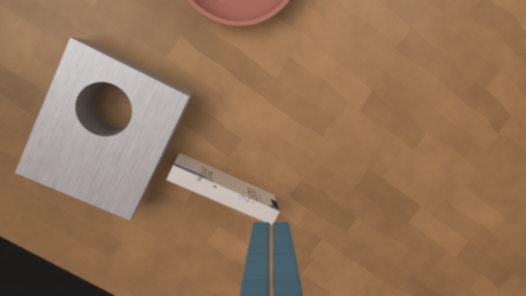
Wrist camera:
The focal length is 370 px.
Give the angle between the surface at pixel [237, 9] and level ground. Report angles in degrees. 34
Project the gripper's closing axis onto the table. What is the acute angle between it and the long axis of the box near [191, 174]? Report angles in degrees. 27
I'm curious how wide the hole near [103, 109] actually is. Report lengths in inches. 2
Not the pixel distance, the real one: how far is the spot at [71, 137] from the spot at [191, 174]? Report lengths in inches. 4
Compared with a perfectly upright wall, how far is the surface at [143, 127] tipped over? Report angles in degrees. 90
